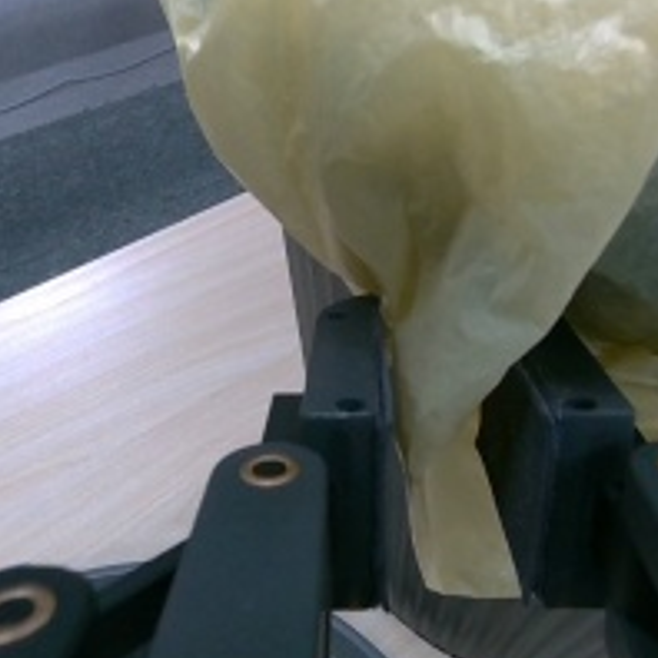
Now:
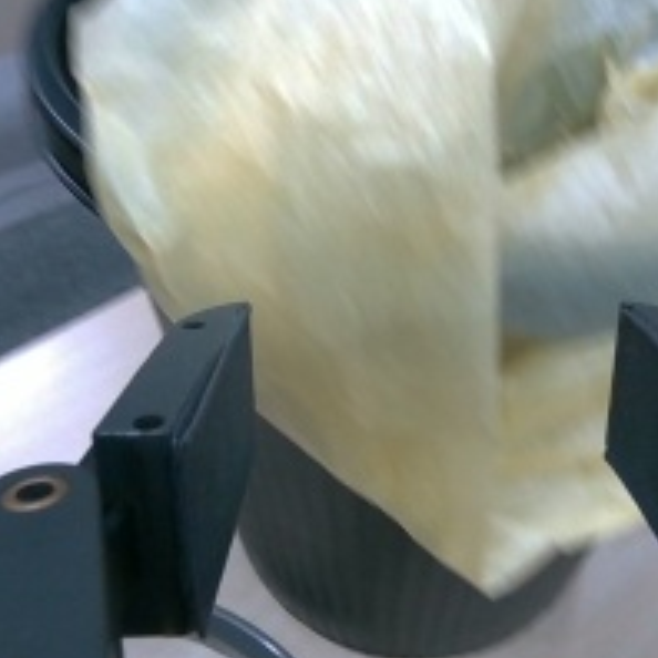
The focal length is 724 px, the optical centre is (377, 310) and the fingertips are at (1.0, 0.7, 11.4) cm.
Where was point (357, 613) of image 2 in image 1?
[482, 631]
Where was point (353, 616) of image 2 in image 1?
[471, 628]
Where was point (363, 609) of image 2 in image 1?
[484, 624]
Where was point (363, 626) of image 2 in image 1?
[477, 638]
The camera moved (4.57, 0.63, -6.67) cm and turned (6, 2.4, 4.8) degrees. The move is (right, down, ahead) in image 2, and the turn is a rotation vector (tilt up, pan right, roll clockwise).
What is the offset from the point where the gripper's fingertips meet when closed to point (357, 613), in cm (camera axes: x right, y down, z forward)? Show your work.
Match in image 1: (482, 631)
Lens distortion: small
Without the rotation = (482, 631) rotated by (-6, -2.4, -4.8) degrees = (487, 715)
Shift in x = 487 - 357 = 130 px
Pixels from centre = 487 - 377 = 110 px
Depth = (focal length * move right - pixels from centre * move ahead) / shift = (724 * 4.57 - 110 * (-6.67)) / 130 = (3308.68 - (-733.7)) / 130 = 4042.38 / 130 = 31.1 cm
Right of the camera = (x - centre x) * depth / focal length = (357 - 377) * 31.1 / 724 = -0.9 cm
Down from the camera = (y - centre y) * depth / focal length = (613 - 310) * 31.1 / 724 = 13.0 cm
From the fingertips = (right, down, depth) - fingertips = (-0.9, 13.0, 31.1) - (1.0, 0.7, 11.4) = (-1.9, 12.3, 19.7) cm
Between the fingers? no
